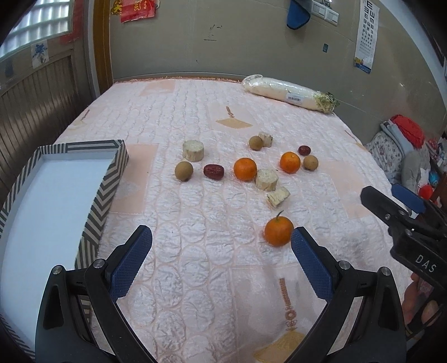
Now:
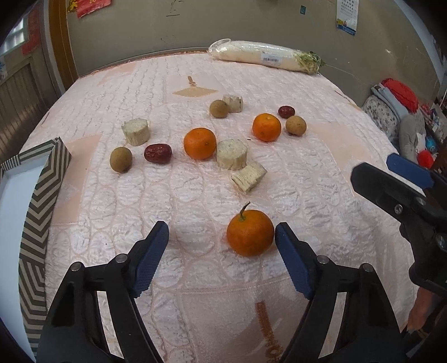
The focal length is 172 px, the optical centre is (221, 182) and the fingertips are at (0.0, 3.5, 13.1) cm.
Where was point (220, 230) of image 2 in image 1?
[258, 229]
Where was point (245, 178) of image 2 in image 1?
[276, 197]
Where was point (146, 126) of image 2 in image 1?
[203, 148]
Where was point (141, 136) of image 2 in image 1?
[198, 155]
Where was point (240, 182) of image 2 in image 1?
[273, 199]
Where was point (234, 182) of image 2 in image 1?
[268, 198]
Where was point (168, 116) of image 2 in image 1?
[215, 142]
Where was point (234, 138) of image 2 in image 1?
[268, 168]
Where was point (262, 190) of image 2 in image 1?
[285, 206]
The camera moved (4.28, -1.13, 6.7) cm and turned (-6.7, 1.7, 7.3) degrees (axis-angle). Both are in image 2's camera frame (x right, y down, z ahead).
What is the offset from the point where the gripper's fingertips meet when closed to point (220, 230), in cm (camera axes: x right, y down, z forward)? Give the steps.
Same point in image 1: (258, 229)
Lens distortion: small
Corrected for the turn = (258, 229) rotated by (6.7, -1.7, -7.3) degrees = (256, 203)
Parallax in x = 256 − 220 = 36 px
Pixels from centre = 256 − 221 = 35 px
Depth = (focal length × move right − pixels from centre × move ahead) ÷ parallax = (172 × 4.28 − 35 × 6.7) ÷ 36 = (736.16 − 234.5) ÷ 36 = 501.66 ÷ 36 = 13.9 cm
Right of the camera = (x − centre x) × depth ÷ focal length = (220 − 221) × 13.9 ÷ 172 = -0.1 cm
Down from the camera = (y − centre y) × depth ÷ focal length = (230 − 182) × 13.9 ÷ 172 = 3.9 cm
From the fingertips = (right, down, depth) − fingertips = (-0.1, 3.9, 13.9) − (0.0, 3.5, 13.1) = (-0.1, 0.4, 0.8) cm
Between the fingers? maybe
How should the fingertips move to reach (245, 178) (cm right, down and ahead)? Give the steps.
Same point in image 1: (276, 197)
Lens distortion: too large to triangulate
Estimated depth ≈ 13.9 cm
Right of the camera = (x − centre x) × depth ÷ focal length = (245 − 221) × 13.9 ÷ 172 = 1.9 cm
Down from the camera = (y − centre y) × depth ÷ focal length = (178 − 182) × 13.9 ÷ 172 = -0.3 cm
From the fingertips = (right, down, depth) − fingertips = (1.9, -0.3, 13.9) − (0.0, 3.5, 13.1) = (1.9, -3.8, 0.8) cm
Between the fingers? no
